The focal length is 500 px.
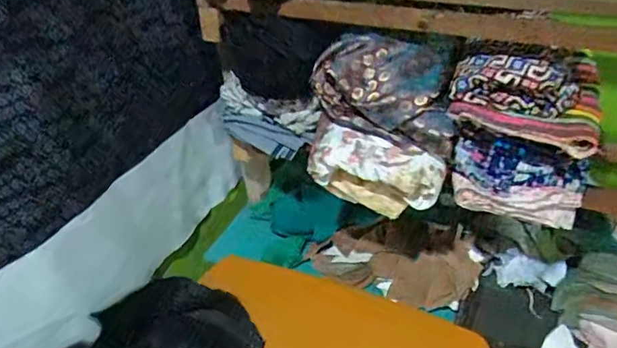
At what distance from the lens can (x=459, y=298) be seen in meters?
0.901

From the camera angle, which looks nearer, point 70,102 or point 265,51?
point 70,102

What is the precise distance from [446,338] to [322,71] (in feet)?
1.394

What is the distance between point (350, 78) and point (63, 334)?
0.607 m

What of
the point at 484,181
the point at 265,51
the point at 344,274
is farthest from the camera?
the point at 344,274

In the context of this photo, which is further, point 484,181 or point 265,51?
point 265,51

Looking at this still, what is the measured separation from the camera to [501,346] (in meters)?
0.854

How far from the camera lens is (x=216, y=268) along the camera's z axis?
80.5 centimetres

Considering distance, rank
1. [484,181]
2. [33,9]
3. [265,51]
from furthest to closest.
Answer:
[265,51]
[484,181]
[33,9]

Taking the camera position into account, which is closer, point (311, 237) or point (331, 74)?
point (331, 74)

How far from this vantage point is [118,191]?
0.874m

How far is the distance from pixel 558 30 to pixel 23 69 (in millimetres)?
738

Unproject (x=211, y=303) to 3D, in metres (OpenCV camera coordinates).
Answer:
(-0.147, 0.197, 0.765)

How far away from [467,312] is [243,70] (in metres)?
0.578

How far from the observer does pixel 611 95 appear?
84.3 cm

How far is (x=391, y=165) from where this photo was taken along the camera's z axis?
0.738 meters

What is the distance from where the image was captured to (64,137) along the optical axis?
74.6 centimetres

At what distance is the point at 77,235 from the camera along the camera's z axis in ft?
2.669

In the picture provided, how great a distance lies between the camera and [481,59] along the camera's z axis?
723 millimetres

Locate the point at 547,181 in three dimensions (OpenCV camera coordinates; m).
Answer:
(0.346, 0.011, 0.724)

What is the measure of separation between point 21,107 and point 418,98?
54.5 cm

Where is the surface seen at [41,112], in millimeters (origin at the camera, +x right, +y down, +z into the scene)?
(-372, -86, 702)

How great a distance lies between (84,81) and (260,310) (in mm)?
440
